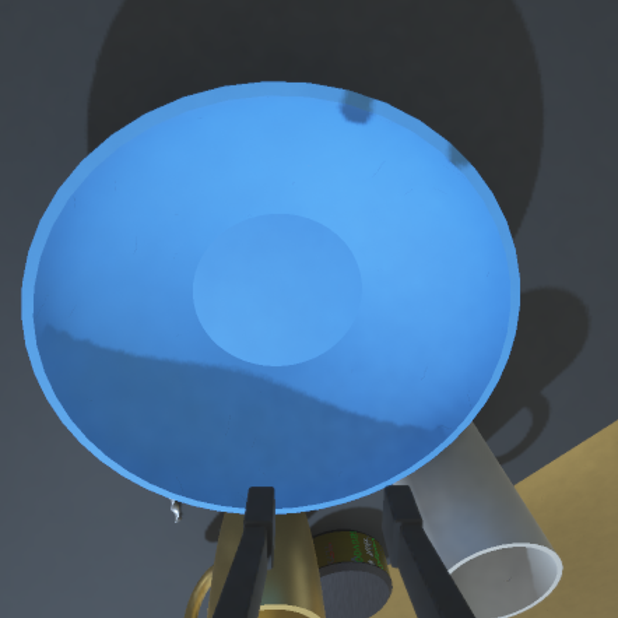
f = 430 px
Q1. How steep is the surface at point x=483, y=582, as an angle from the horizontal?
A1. 90 deg

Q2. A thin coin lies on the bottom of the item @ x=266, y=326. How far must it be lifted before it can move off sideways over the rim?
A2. 59mm

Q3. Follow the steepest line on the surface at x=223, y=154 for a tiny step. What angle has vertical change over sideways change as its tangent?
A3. 40 deg

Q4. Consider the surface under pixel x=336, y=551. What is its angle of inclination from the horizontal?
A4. 90 deg

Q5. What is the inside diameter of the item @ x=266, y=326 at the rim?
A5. 216mm

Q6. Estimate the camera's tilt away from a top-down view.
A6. 28 deg

